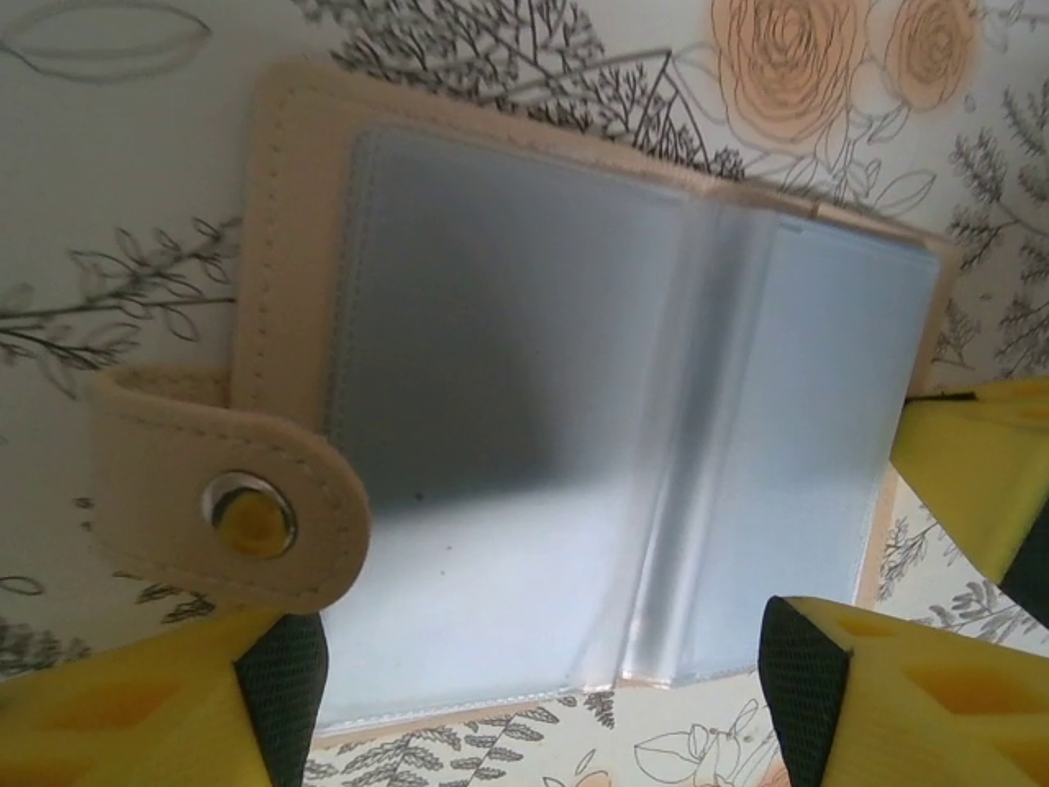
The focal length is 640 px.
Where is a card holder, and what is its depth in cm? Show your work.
Position in the image: (602, 373)
Edges: (418, 718), (580, 137)
Size in the image = √((580 - 418)² + (718 - 137)²) = 603 px
Real size ≈ 10.3 cm
Distance = focal length × real size / size in the image = 640 × 10.3 / 603 = 10.9 cm
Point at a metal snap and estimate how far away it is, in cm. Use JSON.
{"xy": [249, 515], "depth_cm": 6.2}
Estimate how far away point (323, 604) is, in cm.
6.4
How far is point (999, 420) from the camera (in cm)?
13.2
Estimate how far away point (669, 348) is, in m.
0.12
